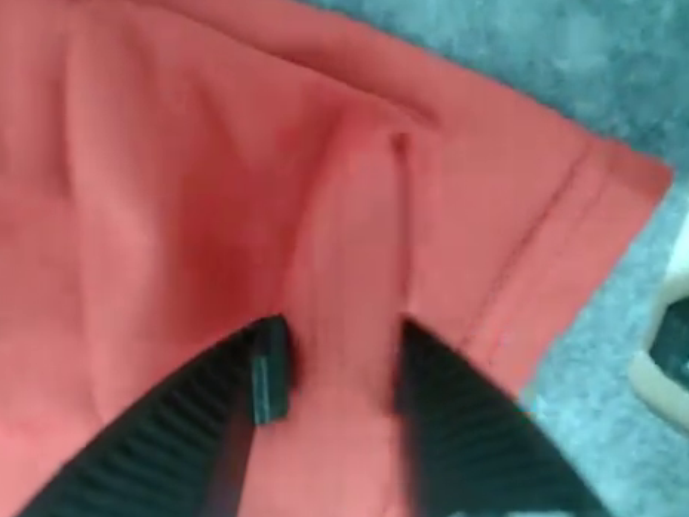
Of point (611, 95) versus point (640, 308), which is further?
point (640, 308)

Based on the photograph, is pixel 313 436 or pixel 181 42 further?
pixel 313 436

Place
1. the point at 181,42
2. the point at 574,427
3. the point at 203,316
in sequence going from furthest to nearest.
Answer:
the point at 574,427, the point at 203,316, the point at 181,42

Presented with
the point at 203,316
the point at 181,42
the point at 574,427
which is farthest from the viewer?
the point at 574,427

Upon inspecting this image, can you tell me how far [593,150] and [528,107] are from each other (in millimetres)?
14

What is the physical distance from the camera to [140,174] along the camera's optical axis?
0.356ft

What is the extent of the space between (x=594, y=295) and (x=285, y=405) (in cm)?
6.6

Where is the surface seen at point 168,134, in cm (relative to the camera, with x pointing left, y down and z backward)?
(2.9, -2.0, -10.7)

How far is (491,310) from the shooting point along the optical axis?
0.410 feet

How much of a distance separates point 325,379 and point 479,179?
0.046 meters

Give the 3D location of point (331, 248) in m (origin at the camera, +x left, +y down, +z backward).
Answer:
(0.002, -0.002, -0.115)

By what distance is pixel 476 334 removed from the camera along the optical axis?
127 mm

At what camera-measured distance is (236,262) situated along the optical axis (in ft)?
0.394

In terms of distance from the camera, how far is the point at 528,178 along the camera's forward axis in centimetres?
11.4

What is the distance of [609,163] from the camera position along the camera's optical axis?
0.379 ft

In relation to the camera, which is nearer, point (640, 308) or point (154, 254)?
point (154, 254)

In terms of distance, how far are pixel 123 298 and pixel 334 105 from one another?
0.168ft

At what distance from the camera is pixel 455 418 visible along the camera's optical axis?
0.101m

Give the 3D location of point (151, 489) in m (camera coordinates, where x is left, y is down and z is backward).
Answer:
(0.025, 0.030, -0.088)

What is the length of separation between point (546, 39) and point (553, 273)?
4.1 cm

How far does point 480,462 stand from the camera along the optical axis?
92mm

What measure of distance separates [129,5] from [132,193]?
0.030m

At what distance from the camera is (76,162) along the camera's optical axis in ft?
0.353
